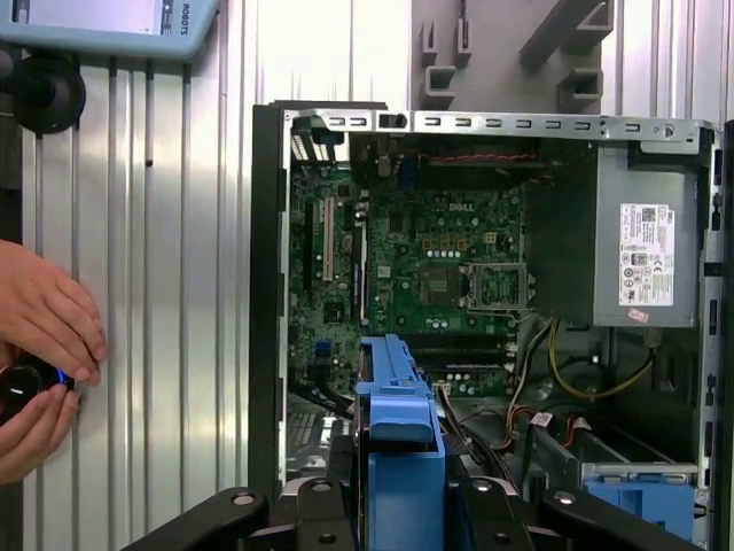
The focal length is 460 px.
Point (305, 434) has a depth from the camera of 42 cm.
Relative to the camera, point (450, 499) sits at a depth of 13 cm.
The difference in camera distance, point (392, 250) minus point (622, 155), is 14 cm.
